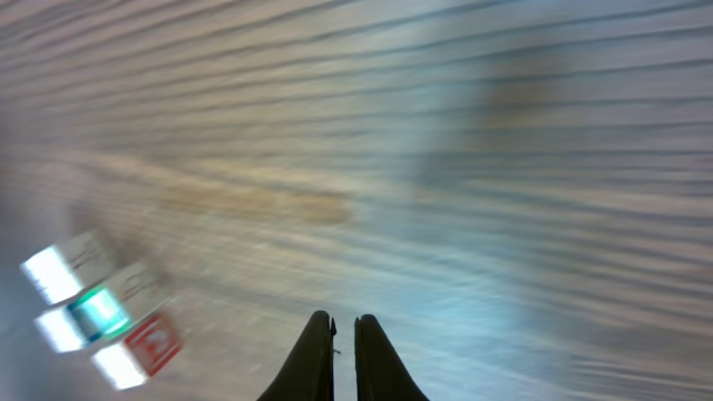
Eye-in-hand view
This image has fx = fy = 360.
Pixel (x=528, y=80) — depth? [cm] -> About 11.8 cm
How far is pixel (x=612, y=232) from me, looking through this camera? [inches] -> About 5.0 in
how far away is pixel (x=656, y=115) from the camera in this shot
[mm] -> About 110 mm
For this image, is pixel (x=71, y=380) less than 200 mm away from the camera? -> Nope
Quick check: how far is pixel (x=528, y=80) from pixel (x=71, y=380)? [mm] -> About 428 mm
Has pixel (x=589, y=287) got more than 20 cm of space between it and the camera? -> Nope
